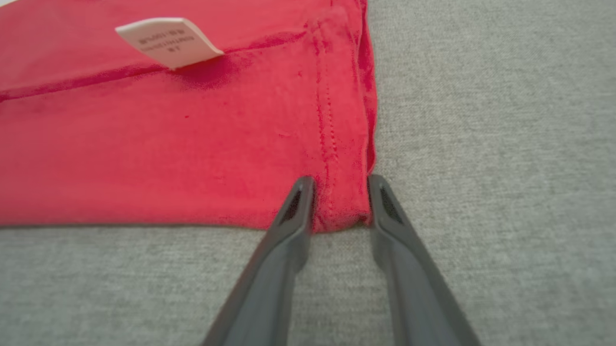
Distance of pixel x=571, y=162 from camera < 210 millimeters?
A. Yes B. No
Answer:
A. Yes
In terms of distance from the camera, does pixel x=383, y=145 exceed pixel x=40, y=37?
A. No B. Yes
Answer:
A. No
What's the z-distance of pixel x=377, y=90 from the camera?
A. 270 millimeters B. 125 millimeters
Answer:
B. 125 millimeters
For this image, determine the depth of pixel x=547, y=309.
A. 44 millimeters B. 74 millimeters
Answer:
B. 74 millimeters
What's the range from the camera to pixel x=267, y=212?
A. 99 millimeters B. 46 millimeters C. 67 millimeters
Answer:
A. 99 millimeters
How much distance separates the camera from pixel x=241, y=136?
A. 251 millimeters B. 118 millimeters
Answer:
B. 118 millimeters
